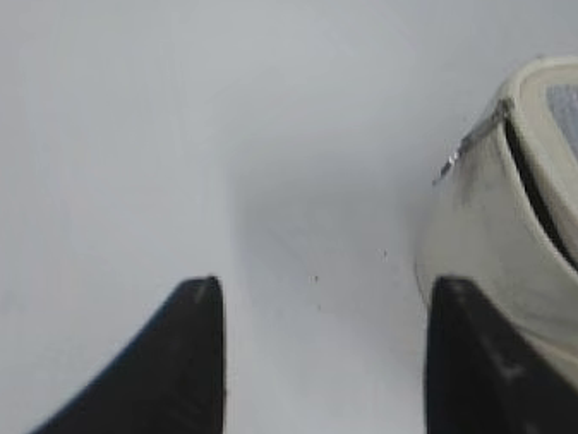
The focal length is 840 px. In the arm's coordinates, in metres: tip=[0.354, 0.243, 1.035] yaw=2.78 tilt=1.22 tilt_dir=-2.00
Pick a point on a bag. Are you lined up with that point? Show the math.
Bag: at (565, 261)
Spot straight below the gripper: below the image
Offset right in the image ≈ 0.129 m
Offset up in the image ≈ 0.149 m
Image right, in the arm's axes = (cos(yaw), sin(yaw)) = (cos(2.78), sin(2.78)) = (-0.935, 0.354)
Image up, in the arm's axes = (-sin(yaw), cos(yaw)) = (-0.354, -0.935)
Move = offset right × image right + offset up × image up = 0.129 × (-0.935, 0.354) + 0.149 × (-0.354, -0.935) = (-0.173, -0.094) m
Goal = tip + move = (0.354, 0.243) + (-0.173, -0.094) = (0.181, 0.149) m
Length of the move = √((-0.173)² + (-0.094)²) = 0.197 m
Lined up (within 0.02 m)? 0.197 ≥ 0.02, so no
